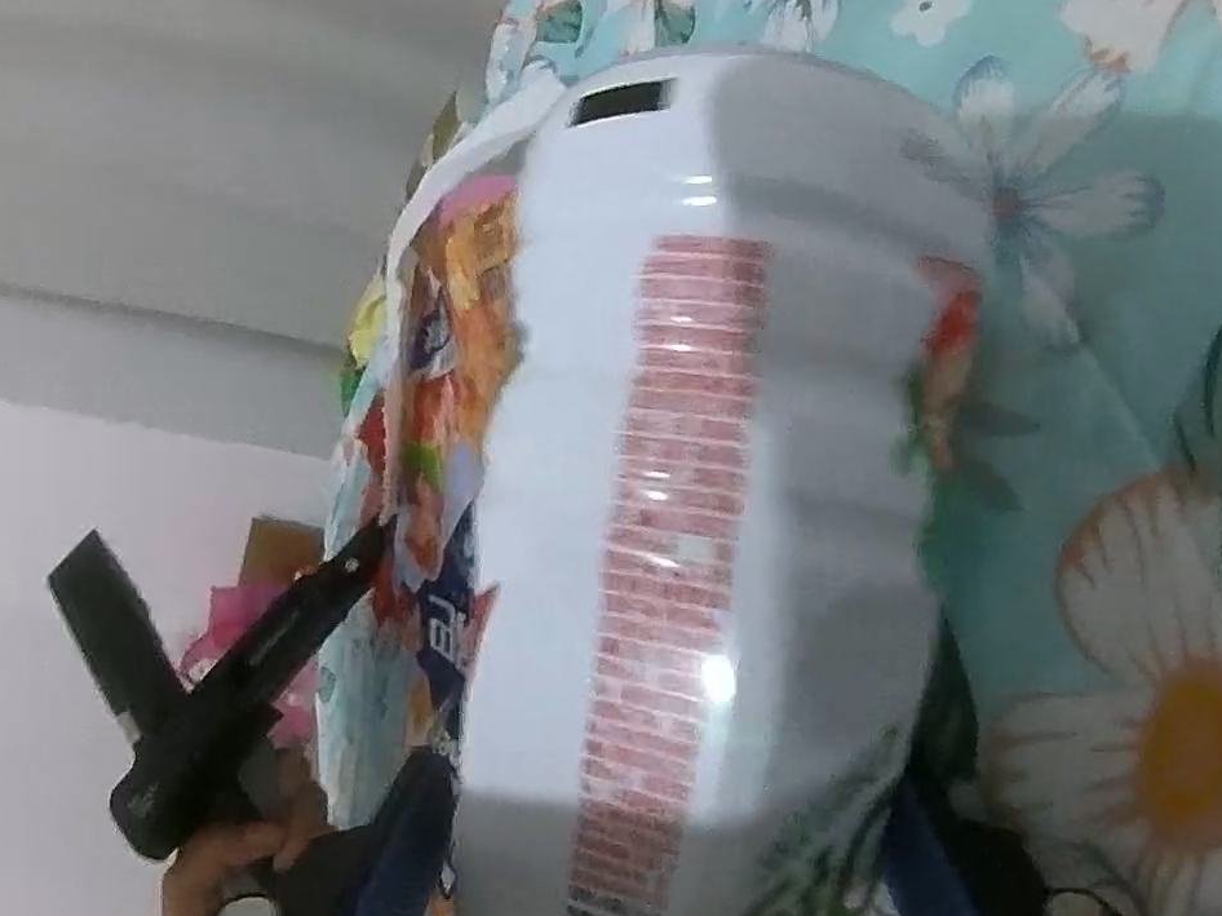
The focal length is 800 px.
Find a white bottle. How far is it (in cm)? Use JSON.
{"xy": [749, 545], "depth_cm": 7.8}
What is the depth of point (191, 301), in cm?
109.9
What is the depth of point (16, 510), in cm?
101.1
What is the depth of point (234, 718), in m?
0.293
